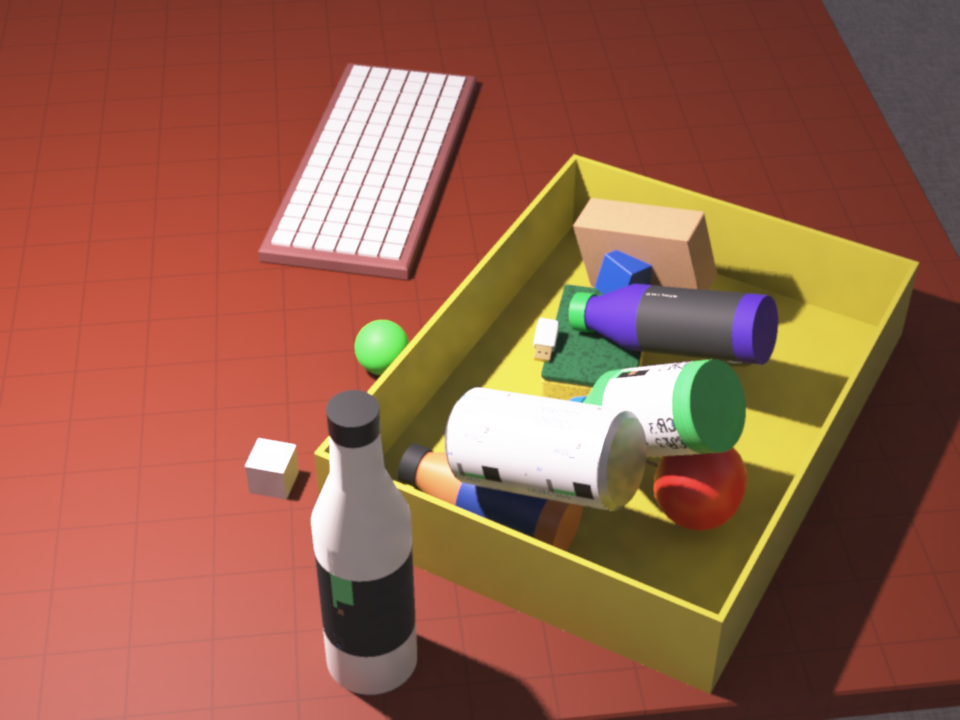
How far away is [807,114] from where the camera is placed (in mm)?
1514

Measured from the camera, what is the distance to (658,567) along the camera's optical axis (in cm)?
109.9

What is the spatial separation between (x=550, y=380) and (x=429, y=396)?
0.314 ft

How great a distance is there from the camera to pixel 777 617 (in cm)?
107.1

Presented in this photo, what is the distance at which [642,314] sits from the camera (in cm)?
117.1

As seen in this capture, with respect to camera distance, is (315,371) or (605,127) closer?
(315,371)

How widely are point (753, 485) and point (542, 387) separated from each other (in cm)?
17.5

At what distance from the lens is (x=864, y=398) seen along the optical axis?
3.977 feet

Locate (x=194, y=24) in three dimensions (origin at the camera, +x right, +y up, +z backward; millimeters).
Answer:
(-296, 348, -1637)

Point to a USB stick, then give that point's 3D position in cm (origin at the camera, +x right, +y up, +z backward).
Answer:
(545,339), at (5.0, 1.6, -120.9)

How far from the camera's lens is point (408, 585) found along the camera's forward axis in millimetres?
977

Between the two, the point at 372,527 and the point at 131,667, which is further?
the point at 131,667

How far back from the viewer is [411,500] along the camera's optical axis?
3.471 ft

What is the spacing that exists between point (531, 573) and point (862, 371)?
301 mm

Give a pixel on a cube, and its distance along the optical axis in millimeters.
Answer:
(272,469), 1133 millimeters

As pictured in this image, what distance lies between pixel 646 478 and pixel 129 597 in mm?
379

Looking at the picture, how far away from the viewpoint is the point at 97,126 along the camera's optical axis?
59.08 inches

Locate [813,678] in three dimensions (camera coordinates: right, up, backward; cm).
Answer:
(21.8, -20.9, -103.4)

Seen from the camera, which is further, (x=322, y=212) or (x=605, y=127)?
(x=605, y=127)
